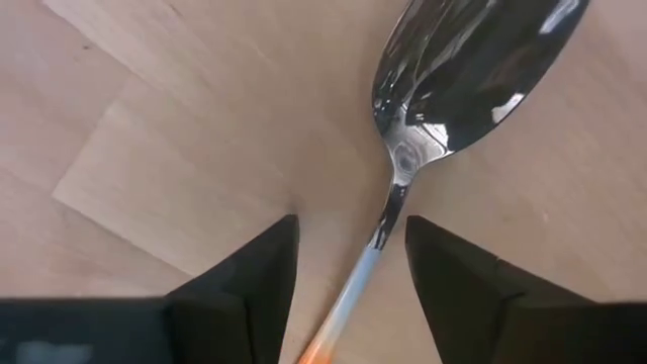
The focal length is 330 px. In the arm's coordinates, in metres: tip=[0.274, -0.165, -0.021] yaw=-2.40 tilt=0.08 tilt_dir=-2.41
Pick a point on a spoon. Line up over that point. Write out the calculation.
Spoon: at (460, 61)
Going straight down, the gripper lands at: (353, 235)
Error right in the image ≈ 0.022 m
Error up in the image ≈ 0.055 m
Image right, in the arm's axes = (cos(yaw), sin(yaw)) = (cos(-2.40), sin(-2.40)) = (-0.737, -0.675)
Image up, in the arm's axes = (-sin(yaw), cos(yaw)) = (0.675, -0.737)
Move = error right * image right + error up * image up = 0.022 * (-0.737, -0.675) + 0.055 * (0.675, -0.737) = (0.021, -0.055) m
New position = tip + move = (0.274, -0.165) + (0.021, -0.055) = (0.295, -0.220) m
Distance to move = sqrt(0.021^2 + (-0.055)^2) = 0.059 m
Already lined up (within 0.02 m)? 0.059 >= 0.02, so no
